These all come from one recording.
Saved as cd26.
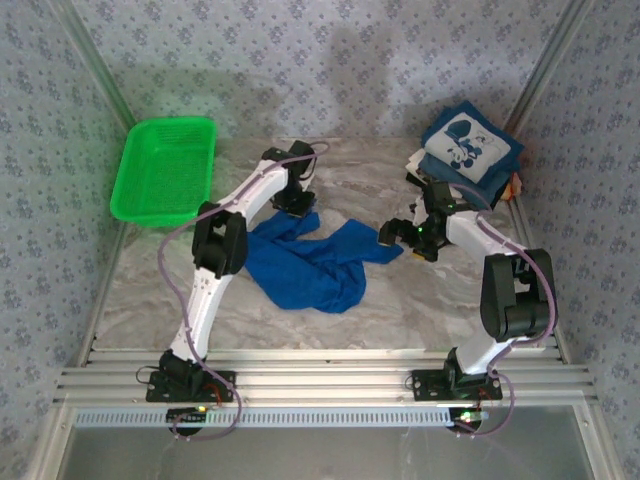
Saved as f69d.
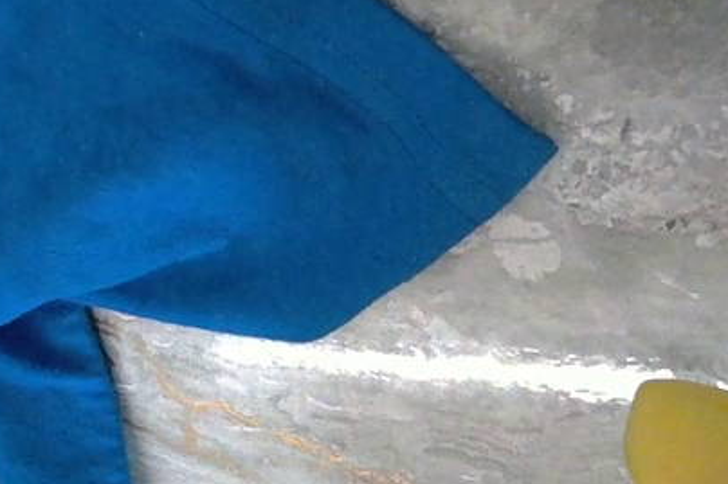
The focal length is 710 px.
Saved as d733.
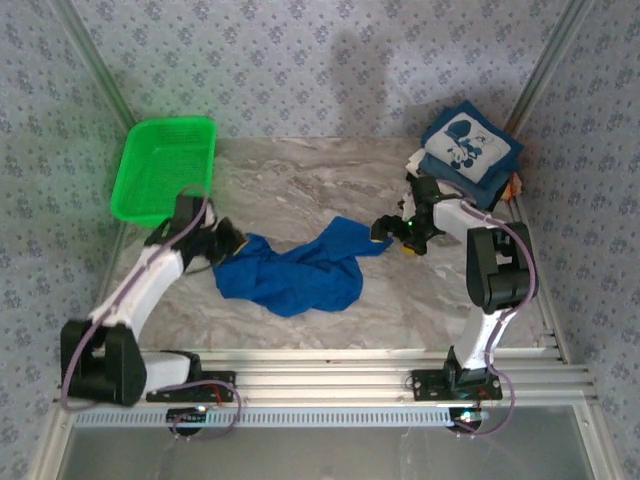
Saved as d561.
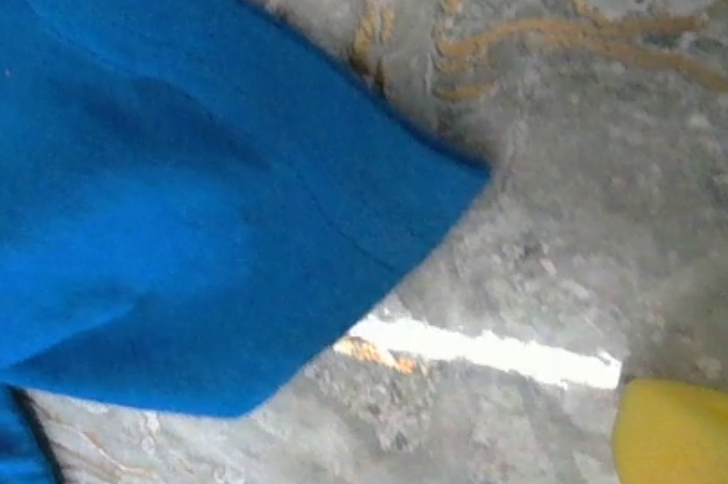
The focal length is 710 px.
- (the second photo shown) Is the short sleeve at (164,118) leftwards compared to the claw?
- Yep
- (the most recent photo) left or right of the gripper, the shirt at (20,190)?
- Left
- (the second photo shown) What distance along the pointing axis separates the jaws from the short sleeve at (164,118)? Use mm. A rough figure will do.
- 68 mm
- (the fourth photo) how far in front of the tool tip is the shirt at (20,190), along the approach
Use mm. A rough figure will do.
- 38 mm
